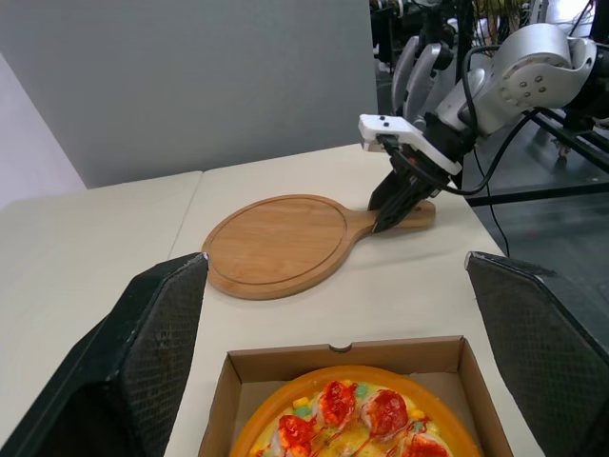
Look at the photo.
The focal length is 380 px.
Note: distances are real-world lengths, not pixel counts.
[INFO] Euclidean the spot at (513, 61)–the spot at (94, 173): 80.2 centimetres.
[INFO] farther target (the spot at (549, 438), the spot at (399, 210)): The spot at (399, 210).
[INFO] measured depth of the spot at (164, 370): 7.0 centimetres.
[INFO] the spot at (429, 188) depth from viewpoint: 38.8 centimetres.
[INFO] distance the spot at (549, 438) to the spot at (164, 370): 7.3 centimetres.
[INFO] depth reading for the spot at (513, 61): 30.6 centimetres.
